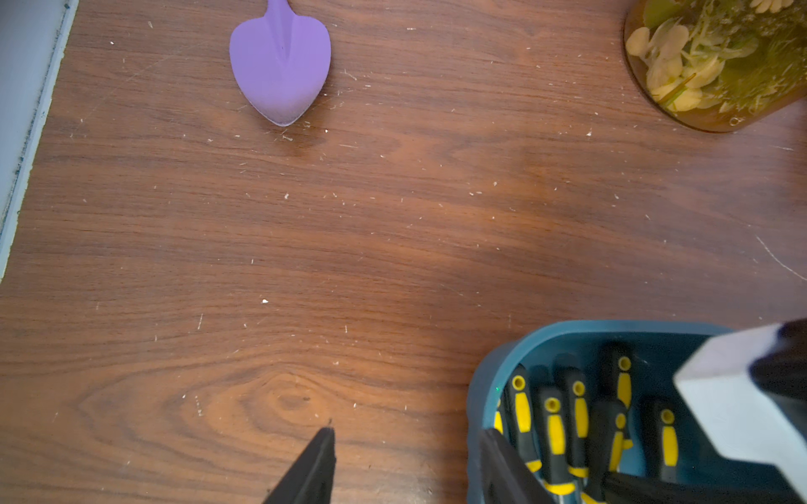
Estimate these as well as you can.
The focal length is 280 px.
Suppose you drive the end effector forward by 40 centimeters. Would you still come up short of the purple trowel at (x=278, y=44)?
no
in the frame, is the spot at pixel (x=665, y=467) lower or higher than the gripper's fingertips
lower
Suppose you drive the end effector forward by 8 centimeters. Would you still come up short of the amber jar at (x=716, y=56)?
yes
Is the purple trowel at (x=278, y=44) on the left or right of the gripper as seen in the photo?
left
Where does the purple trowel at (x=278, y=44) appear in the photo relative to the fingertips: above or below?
above
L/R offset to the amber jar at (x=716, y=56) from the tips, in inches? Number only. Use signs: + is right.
+8.7
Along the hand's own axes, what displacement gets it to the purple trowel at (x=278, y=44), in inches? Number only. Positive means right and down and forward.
[-3.7, -5.3, +7.9]
